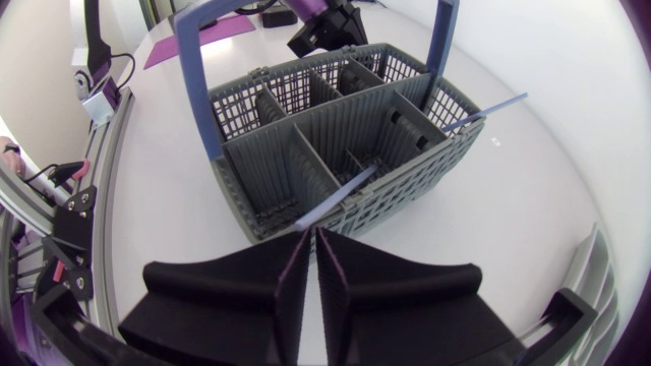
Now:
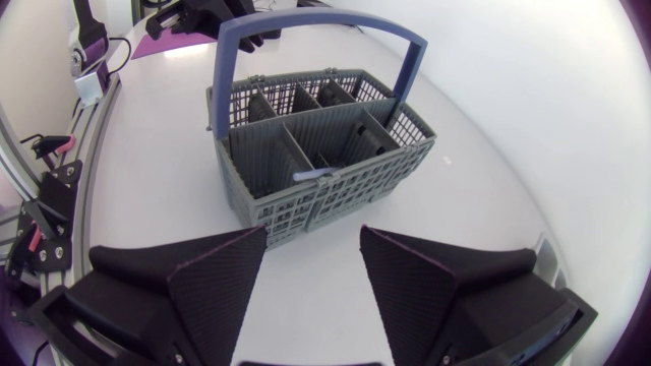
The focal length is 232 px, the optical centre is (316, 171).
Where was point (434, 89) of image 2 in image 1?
[468, 59]
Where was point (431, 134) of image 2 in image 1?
[476, 111]
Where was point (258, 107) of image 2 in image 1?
[266, 105]
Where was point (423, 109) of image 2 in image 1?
[460, 82]
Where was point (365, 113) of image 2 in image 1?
[397, 95]
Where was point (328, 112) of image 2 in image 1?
[350, 101]
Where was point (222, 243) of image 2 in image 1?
on the gripper
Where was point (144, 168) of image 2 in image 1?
[159, 185]
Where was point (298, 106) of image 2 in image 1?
[315, 96]
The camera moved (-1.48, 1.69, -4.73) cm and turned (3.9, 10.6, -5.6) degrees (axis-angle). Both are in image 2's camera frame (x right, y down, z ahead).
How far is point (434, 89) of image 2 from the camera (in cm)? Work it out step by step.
In image 1: (468, 59)
Lens distortion: too large to triangulate
Depth by eye ≈ 63.4 cm
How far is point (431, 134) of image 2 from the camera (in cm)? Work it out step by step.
In image 1: (476, 111)
Lens distortion: too large to triangulate
Depth by eye ≈ 24.5 cm
